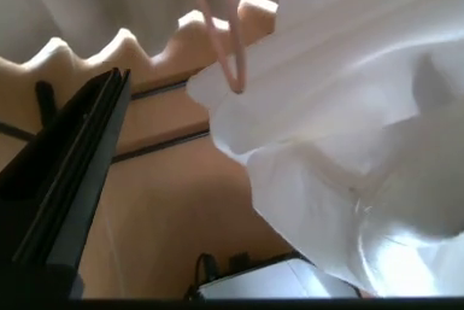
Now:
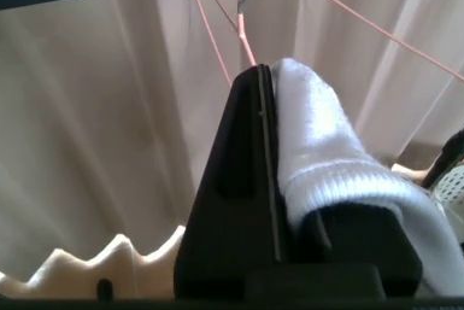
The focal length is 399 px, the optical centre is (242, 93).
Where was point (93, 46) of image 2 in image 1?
out of view
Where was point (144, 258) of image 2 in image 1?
[84, 61]
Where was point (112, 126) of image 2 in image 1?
out of view
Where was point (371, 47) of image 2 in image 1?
out of view
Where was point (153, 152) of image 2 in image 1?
out of view
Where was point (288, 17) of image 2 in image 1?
out of view
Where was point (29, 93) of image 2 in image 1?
out of view
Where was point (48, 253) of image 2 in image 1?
out of view
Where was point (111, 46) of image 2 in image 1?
out of view
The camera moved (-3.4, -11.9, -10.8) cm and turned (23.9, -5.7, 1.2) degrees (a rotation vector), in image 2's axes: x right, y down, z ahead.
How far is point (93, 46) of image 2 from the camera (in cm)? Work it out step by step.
Match in image 1: out of view, so can't triangulate
Depth by eye ≈ 61.5 cm
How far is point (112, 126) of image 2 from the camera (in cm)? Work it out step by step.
Match in image 1: out of view, so can't triangulate
Depth by eye ≈ 77.0 cm
